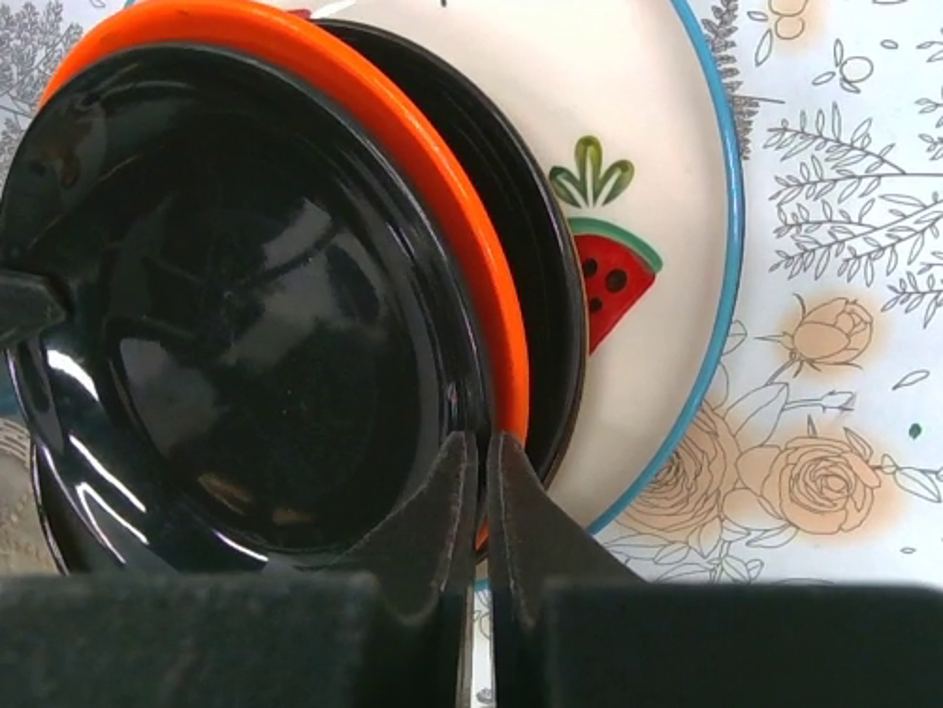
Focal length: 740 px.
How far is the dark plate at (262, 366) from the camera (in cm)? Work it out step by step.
Real span ~ 11.9 cm
Opposite edges: (177, 45), (293, 556)
Span in pixels = sqrt((293 - 177)**2 + (556 - 45)**2) = 524 px
Distance = focal length * real span / span in pixels = 740 * 11.9 / 524 = 16.8 cm
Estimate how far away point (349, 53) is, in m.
0.134
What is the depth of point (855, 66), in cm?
17.8
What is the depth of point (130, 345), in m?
0.192
